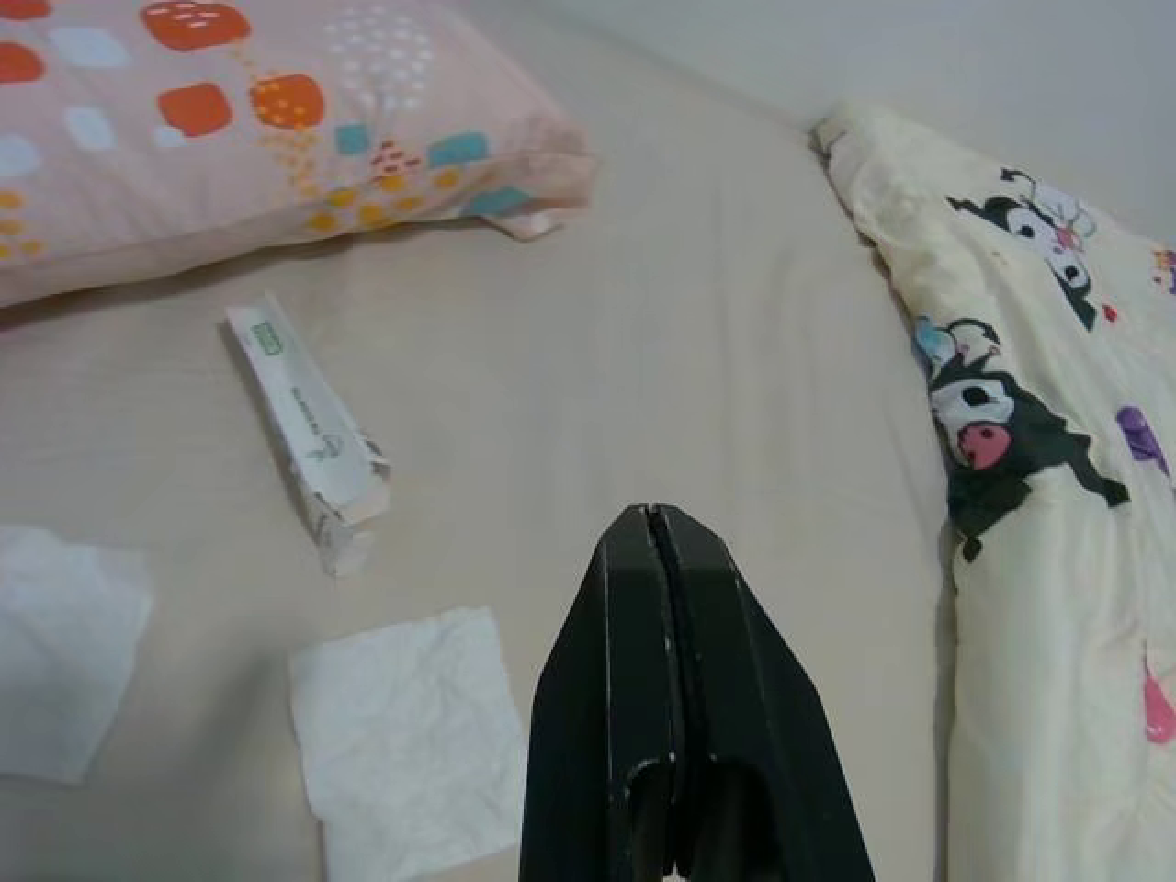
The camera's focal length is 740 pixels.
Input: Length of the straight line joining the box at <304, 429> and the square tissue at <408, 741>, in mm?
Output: 153 mm
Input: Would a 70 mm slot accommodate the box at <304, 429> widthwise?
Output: yes
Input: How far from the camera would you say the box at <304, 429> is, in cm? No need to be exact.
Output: 36 cm
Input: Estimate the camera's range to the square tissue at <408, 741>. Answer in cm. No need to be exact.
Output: 32 cm
